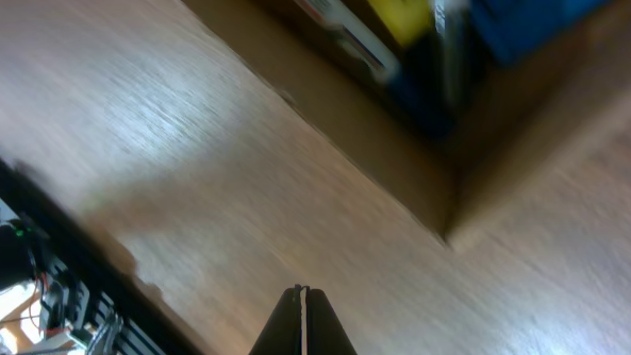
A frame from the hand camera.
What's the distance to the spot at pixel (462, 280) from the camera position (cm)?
20 centimeters
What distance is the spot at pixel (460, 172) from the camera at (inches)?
7 inches
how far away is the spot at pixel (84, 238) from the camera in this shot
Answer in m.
0.36 meters
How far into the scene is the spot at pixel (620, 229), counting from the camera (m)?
0.16 meters
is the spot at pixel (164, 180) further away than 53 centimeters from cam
no
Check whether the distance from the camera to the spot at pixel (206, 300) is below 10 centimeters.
no
